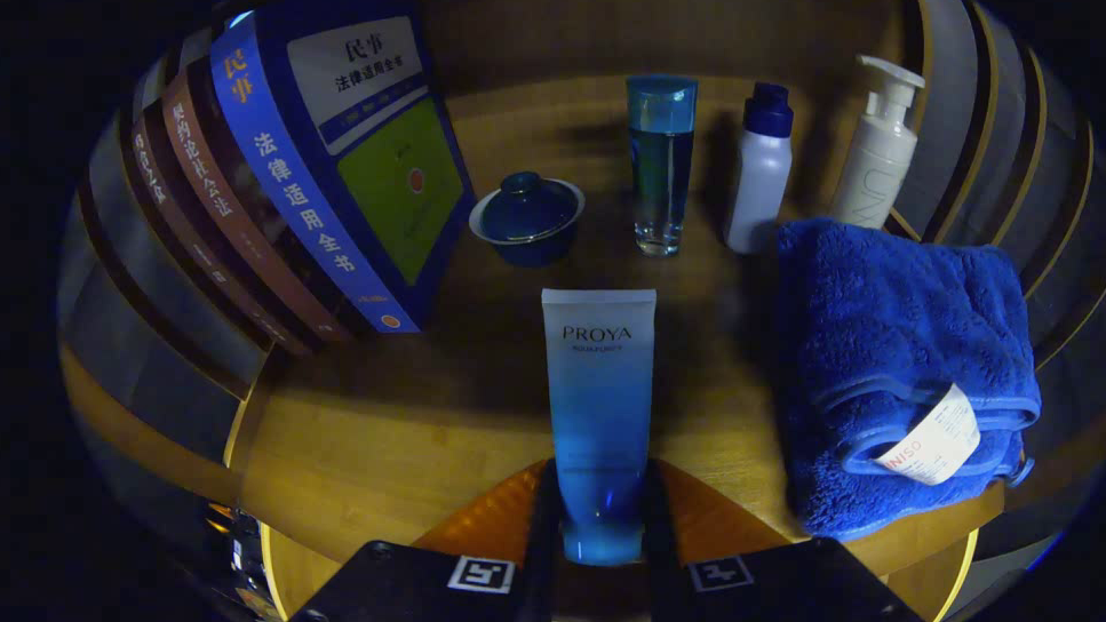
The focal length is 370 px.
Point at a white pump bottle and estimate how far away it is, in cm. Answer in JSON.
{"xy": [883, 145], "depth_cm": 15.7}
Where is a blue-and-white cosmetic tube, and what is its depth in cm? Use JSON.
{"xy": [588, 403], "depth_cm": 11.2}
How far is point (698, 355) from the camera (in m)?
0.202
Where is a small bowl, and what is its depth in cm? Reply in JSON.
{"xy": [527, 250], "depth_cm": 22.8}
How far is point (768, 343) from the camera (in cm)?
20.2
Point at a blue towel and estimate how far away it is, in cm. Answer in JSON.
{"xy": [902, 313], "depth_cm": 11.7}
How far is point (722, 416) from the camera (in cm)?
17.7
